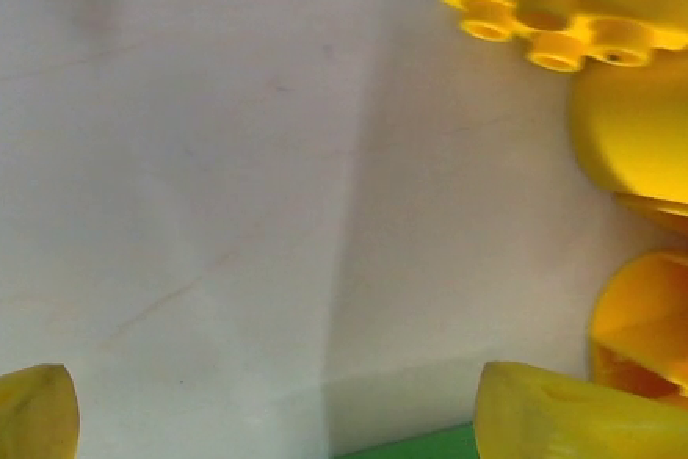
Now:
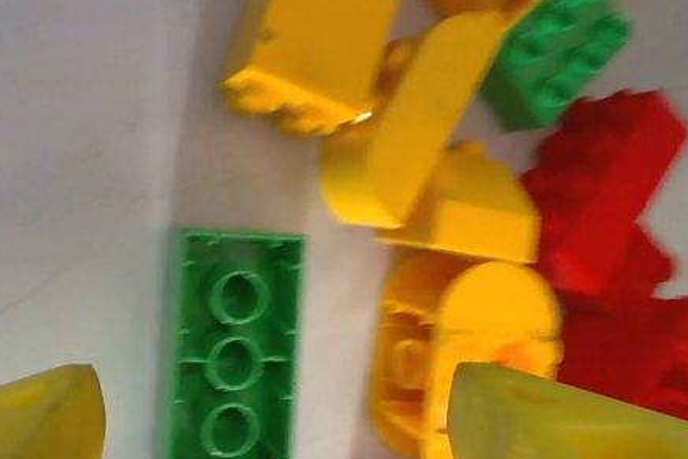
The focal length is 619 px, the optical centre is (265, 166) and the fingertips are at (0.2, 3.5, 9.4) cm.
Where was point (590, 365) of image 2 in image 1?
out of view
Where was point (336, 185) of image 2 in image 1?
[631, 143]
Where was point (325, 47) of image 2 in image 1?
out of view
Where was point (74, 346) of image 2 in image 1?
[244, 349]
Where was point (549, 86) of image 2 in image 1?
out of view
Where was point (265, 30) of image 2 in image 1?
out of view
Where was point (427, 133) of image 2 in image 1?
out of view
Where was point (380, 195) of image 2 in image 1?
out of view
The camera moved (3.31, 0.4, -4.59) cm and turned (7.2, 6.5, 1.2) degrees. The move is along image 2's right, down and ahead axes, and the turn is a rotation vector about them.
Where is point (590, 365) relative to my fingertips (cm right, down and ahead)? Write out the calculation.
Same point in image 1: out of view, so can't triangulate
Depth by eye ~ 17.7 cm
Right of the camera ~ 9.4 cm
Down from the camera ~ 5.8 cm
Offset = (right, down, depth) - fingertips = (9.4, 5.8, 17.7) - (0.2, 3.5, 9.4) = (9.2, 2.3, 8.3) cm
Is that point where the fingertips would close? no
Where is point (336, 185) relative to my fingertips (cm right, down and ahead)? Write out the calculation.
Same point in image 1: (631, 143)
Lens distortion: small
With the camera's turn undone = (631, 143) rotated by (-7.2, -6.5, -1.2) degrees = (543, 214)
Parallax in x = 543 - 336 = 207 px
Pixels from centre = 543 - 265 = 278 px
Depth = (focal length * move right - pixels from centre * move ahead) / parallax = (619 * 3.31 - 278 * (-4.59)) / 207 = (2048.89 - (-1276.02)) / 207 = 3324.91 / 207 = 16.1 cm
Right of the camera = (x - centre x) * depth / focal length = (336 - 265) * 16.1 / 619 = 1.8 cm
Down from the camera = (y - centre y) * depth / focal length = (185 - 166) * 16.1 / 619 = 0.5 cm
Offset = (right, down, depth) - fingertips = (1.8, 0.5, 16.1) - (0.2, 3.5, 9.4) = (1.6, -3.0, 6.7) cm
Is that point where the fingertips would close? no
